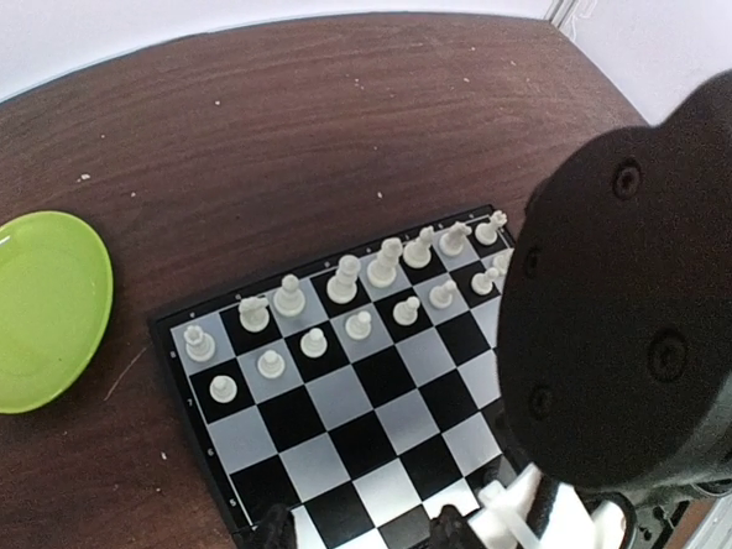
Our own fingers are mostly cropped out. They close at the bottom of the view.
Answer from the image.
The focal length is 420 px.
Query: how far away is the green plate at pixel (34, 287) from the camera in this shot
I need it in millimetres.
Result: 241 mm
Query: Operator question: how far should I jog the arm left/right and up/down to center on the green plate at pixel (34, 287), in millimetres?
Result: left by 242 mm, up by 2 mm
